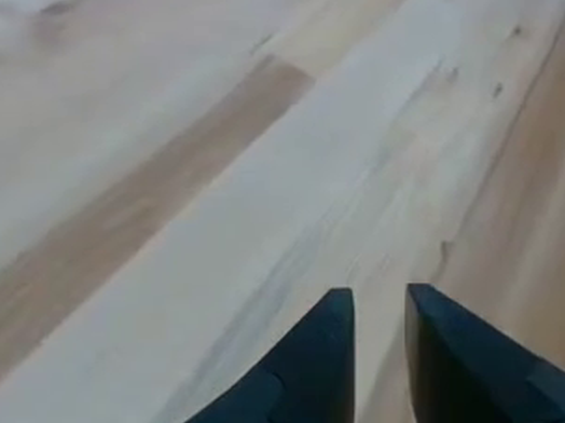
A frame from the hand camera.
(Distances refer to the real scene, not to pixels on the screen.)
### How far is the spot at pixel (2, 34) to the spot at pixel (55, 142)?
76 mm

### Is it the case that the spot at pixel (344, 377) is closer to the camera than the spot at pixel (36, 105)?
Yes

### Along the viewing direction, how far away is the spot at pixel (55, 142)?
252 mm

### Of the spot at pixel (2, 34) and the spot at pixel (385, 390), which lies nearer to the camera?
The spot at pixel (385, 390)

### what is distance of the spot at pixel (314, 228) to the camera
248 mm

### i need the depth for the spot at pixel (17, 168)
240 mm

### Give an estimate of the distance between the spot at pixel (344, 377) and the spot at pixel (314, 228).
177 mm

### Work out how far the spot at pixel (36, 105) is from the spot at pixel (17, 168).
37 mm

